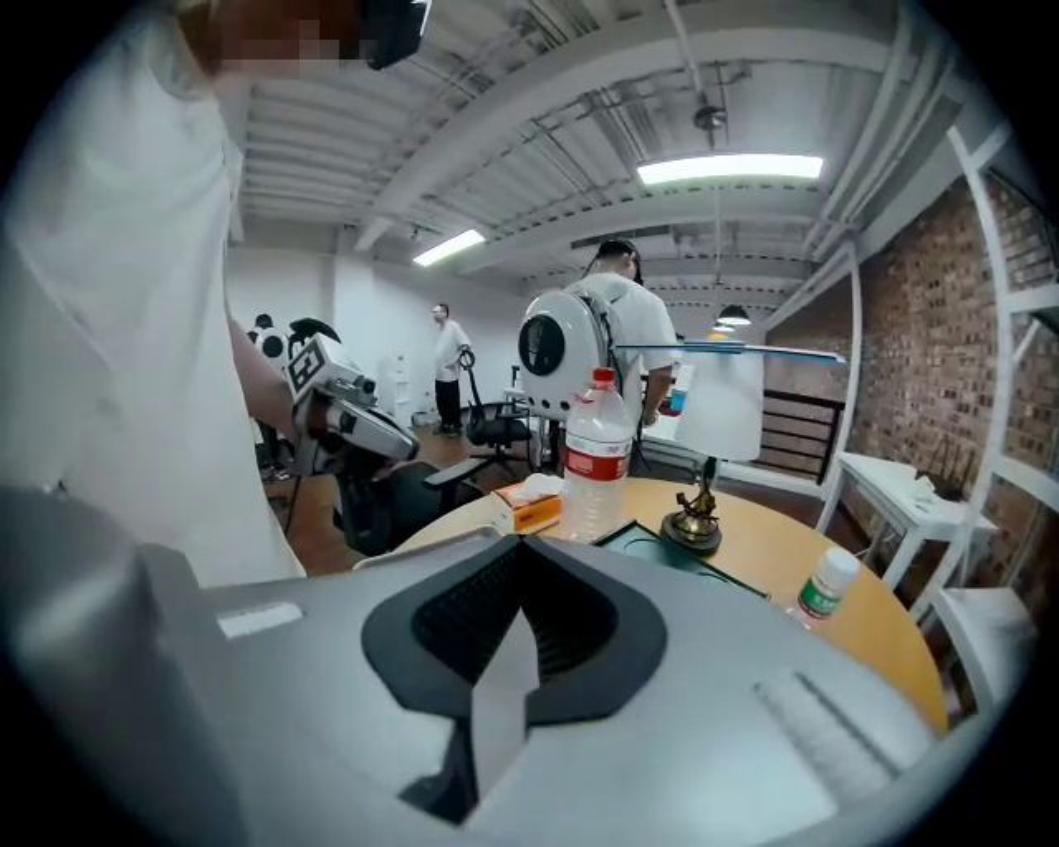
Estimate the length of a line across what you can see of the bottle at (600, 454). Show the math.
Physical size: about 9.0 cm
Edges: (567, 452), (629, 457)
Apparent size = sqrt((629 - 567)^2 + (457 - 452)^2) = 62 px
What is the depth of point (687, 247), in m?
2.668
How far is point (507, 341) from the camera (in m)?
4.697
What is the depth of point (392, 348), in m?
3.333
